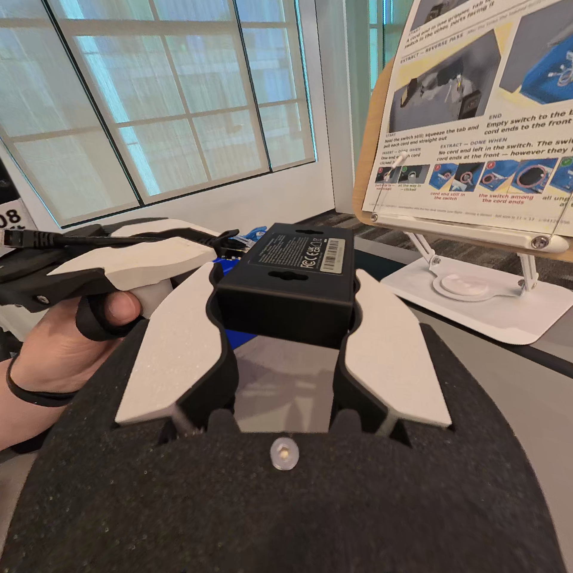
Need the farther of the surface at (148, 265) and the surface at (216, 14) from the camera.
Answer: surface at (216, 14)
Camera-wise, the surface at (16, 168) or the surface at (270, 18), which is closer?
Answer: surface at (16, 168)
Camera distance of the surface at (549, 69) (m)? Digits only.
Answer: 0.22
